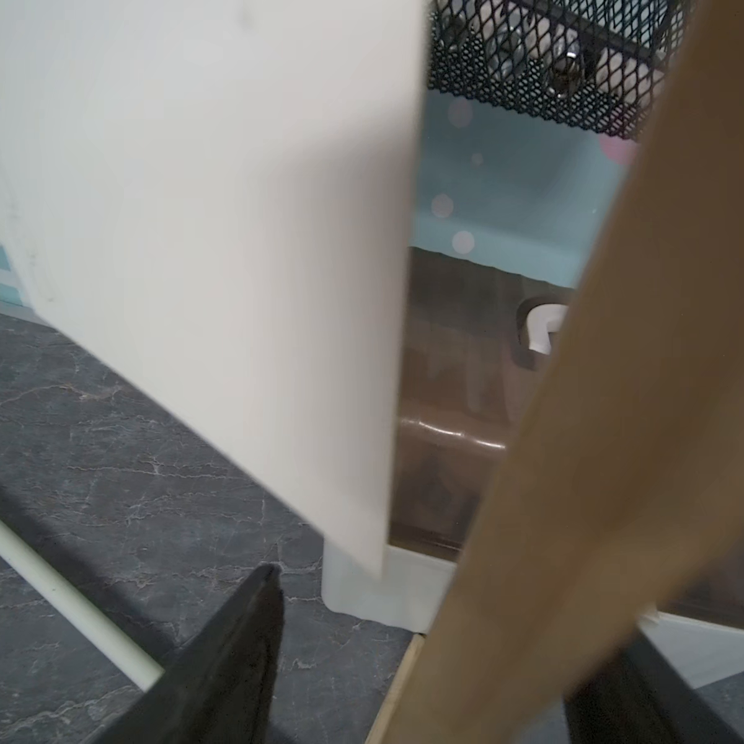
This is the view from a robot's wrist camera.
Query: To aim straight at the white rod at 76,608, how far up or down in the gripper frame should the gripper travel?
Result: down by 7.3 inches
Query: The white rod at 76,608, relative to the gripper: left side or right side?
Result: left
Query: How far in front of the tool tip does the white rod at 76,608 sit along the approach axis, ignoring sideways offset?
Result: around 4.9 inches
